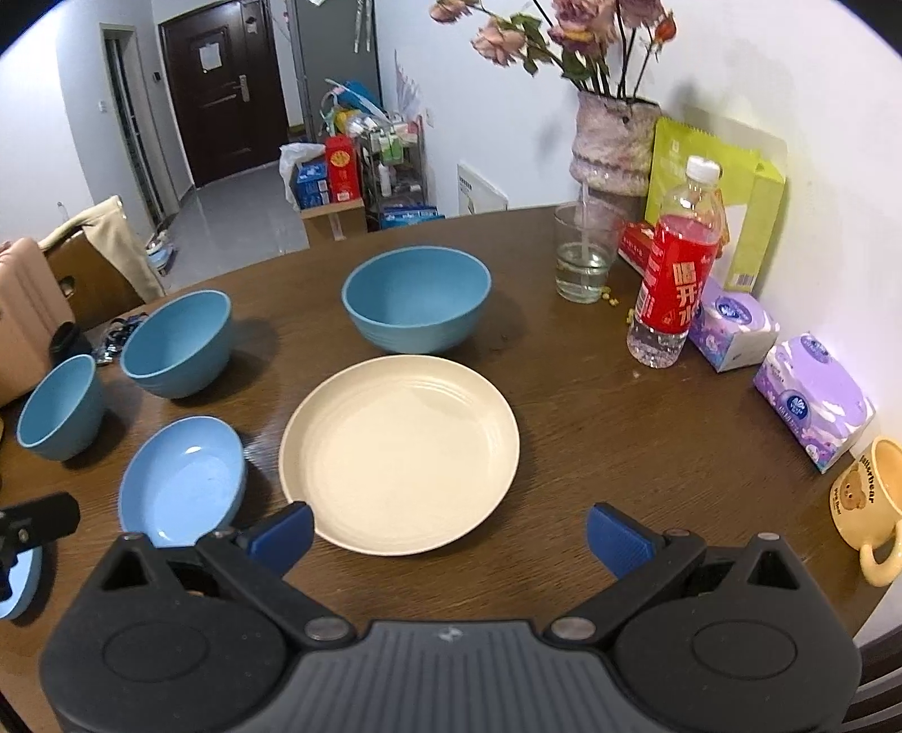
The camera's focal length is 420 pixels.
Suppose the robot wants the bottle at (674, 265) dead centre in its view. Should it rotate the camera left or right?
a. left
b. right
b
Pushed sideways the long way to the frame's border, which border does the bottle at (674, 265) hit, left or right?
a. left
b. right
a
